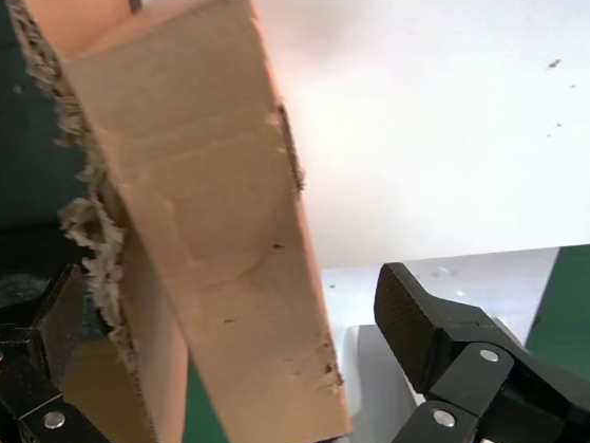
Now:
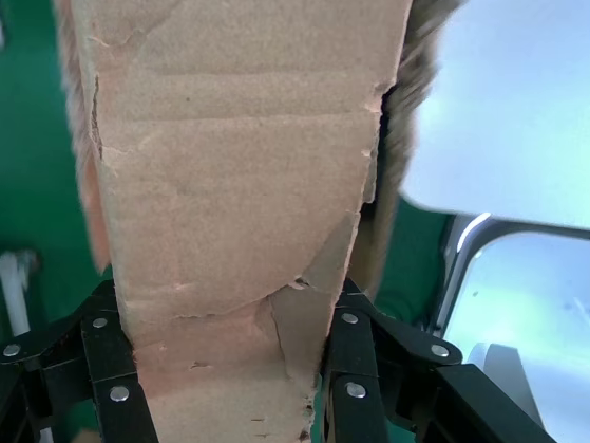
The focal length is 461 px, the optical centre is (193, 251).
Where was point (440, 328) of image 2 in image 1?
hidden
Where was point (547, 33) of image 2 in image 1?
[299, 81]
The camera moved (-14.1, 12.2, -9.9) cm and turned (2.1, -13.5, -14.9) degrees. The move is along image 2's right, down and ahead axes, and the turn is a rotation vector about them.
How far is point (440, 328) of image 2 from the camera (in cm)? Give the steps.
Match in image 1: hidden, so can't triangulate
Estimated depth ≈ 100.1 cm
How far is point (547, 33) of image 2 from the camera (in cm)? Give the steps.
Match in image 1: (299, 81)
Lens distortion: small
Without the rotation = (299, 81) rotated by (-2.1, 13.5, 14.9) degrees = (462, 135)
Parallax in y = 135 − 33 = 102 px
Pixels from centre = 135 − 251 = -116 px
Depth = (focal length × move down − pixels from centre × move ahead) / parallax = (461 × 12.2 − (-116) × (-9.9)) / 102 = (5624.2 − 1148.4) / 102 = 4475.8 / 102 = 43.9 cm
